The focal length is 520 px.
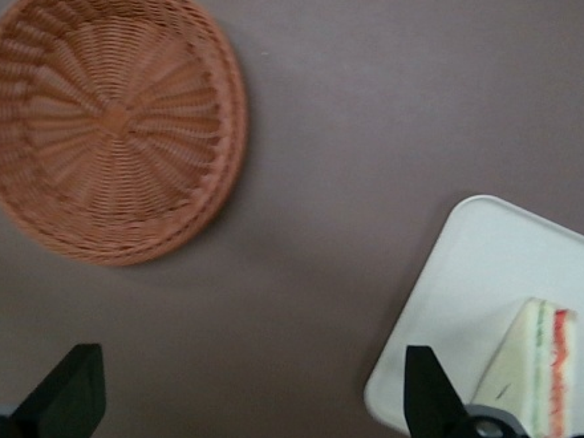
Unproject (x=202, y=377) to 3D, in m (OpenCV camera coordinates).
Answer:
(-0.100, 0.177, 0.589)

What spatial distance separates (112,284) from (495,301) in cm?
41.6

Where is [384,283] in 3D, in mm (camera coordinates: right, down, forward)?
(97, 68, 549)

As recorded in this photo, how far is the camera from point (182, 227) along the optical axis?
0.51 m

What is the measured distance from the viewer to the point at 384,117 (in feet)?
1.72

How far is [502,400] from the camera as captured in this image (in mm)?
493

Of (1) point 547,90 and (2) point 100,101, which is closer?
(1) point 547,90

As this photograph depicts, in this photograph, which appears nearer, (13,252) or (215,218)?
(215,218)

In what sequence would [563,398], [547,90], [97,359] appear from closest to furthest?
[97,359] < [563,398] < [547,90]

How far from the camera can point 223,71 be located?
0.48 meters

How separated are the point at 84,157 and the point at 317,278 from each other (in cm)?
28.4

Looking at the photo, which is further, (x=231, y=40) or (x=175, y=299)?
(x=175, y=299)

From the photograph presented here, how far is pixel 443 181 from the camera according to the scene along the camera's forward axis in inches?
20.72

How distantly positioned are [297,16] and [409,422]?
461 mm

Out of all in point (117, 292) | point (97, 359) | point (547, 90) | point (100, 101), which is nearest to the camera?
point (97, 359)

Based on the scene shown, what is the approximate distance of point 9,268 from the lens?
0.60 m

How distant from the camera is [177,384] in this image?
1.949ft

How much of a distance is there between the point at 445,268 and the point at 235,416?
0.934 ft

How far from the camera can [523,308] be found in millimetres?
528

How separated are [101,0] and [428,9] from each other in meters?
0.33

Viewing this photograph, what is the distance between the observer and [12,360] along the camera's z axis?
2.021 feet

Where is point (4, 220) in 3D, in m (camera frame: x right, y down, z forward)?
(-0.330, 0.002, 0.593)

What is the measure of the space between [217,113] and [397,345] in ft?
1.01
